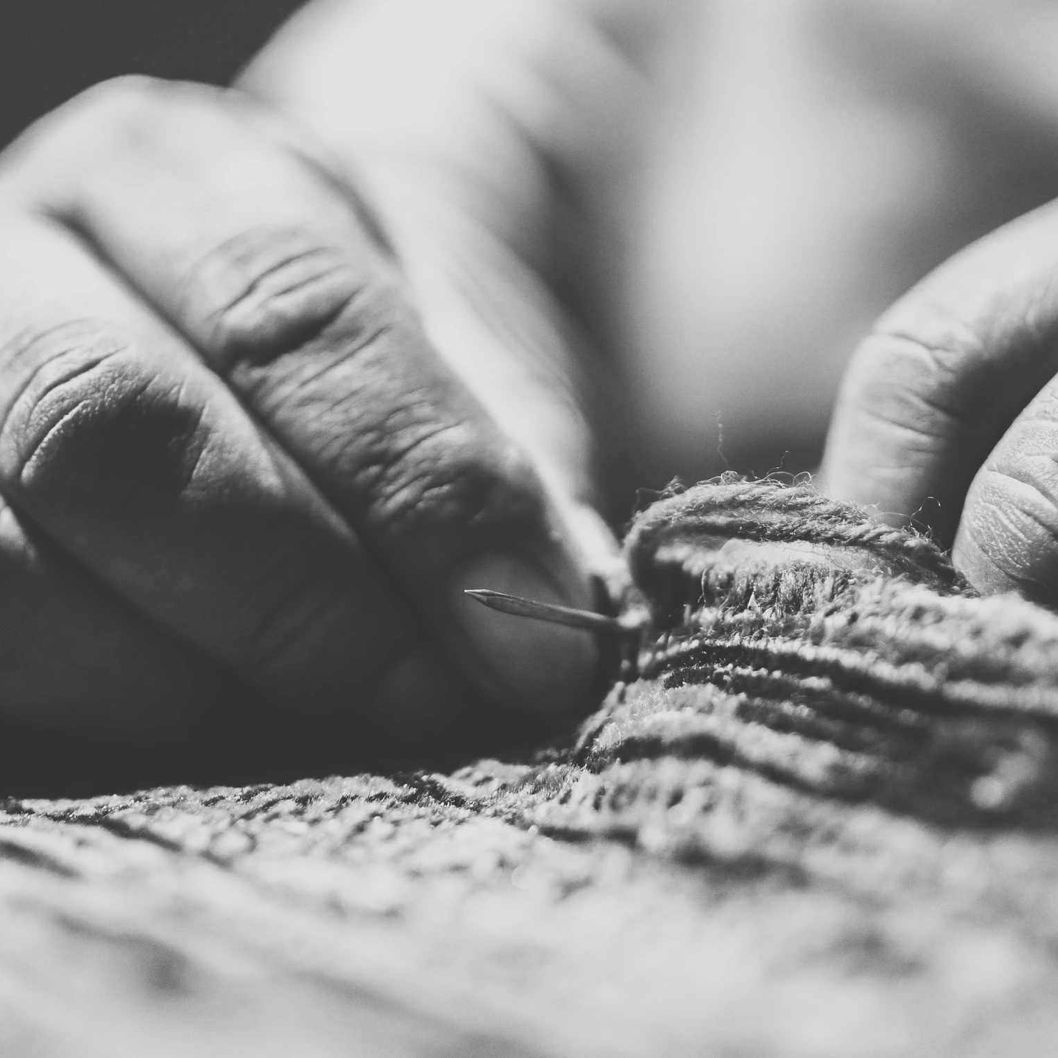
From where the picture was taken, the sewing needle is about 13.3 centimeters away.
